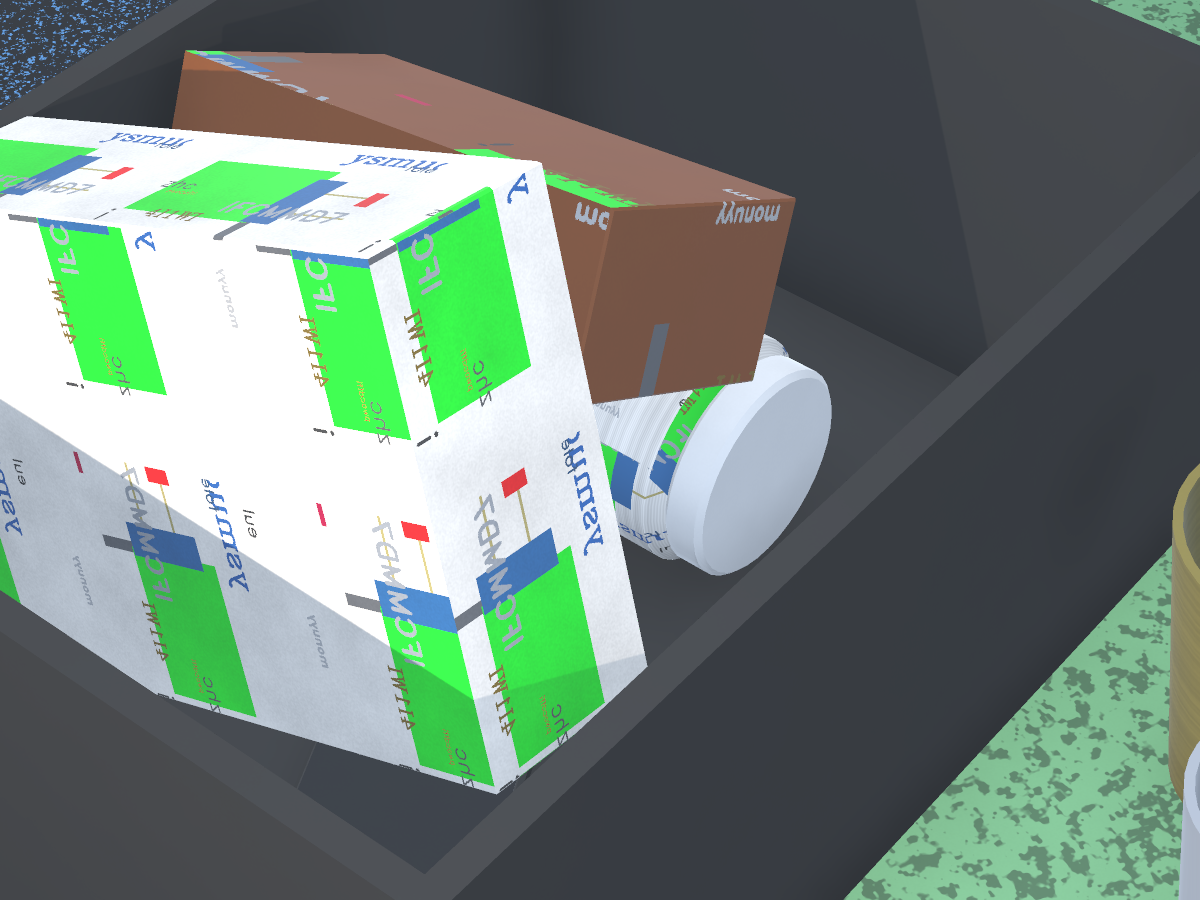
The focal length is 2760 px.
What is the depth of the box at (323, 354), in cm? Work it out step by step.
Actual span ≈ 16.2 cm
Opposite edges: (323, 142), (323, 743)
Apparent span = 743 - 142 = 601 px
Distance from the camera = focal length · actual span / apparent span = 2760 · 16.2 / 601 = 74.4 cm
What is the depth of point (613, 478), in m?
0.883
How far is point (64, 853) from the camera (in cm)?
72.6
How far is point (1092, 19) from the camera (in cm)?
86.3
